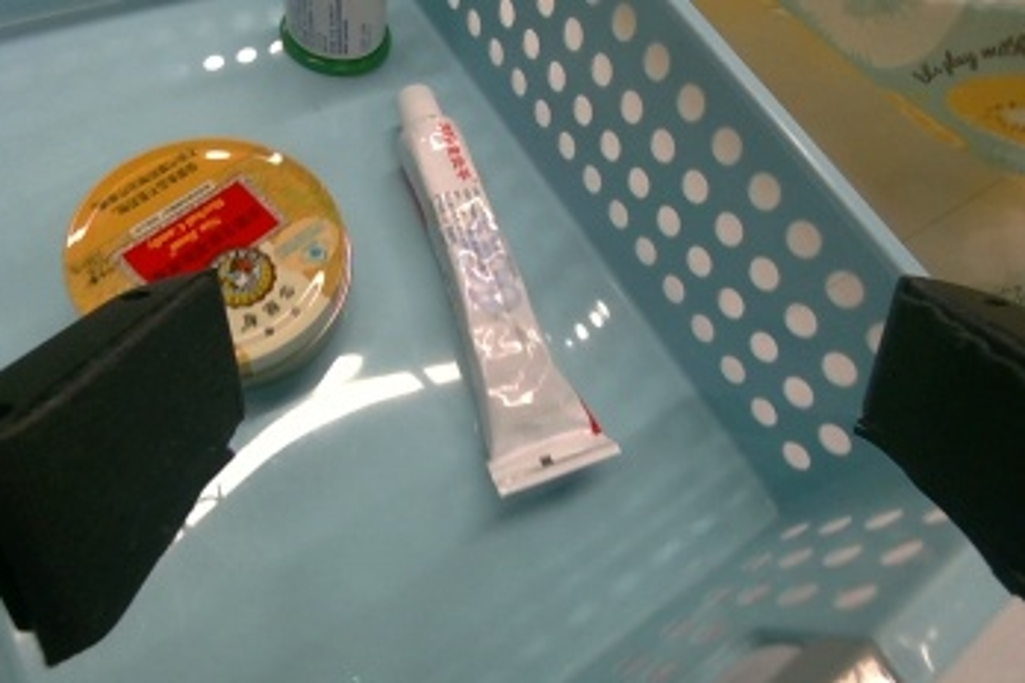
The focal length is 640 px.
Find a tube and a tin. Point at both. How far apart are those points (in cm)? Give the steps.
Tube: pixel (490, 322), depth ≈ 18.2 cm
Tin: pixel (207, 251), depth ≈ 16.7 cm
Offset across the image ≈ 7.6 cm
Depth offset = 18.2 - 16.7 = 1.5 cm
Total distance = sqrt(offset across the image^2 + depth offset^2) = sqrt(7.6^2 + 1.5^2) = 7.7 cm
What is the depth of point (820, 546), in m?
0.147
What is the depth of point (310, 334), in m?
0.167
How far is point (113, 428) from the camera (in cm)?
6.2
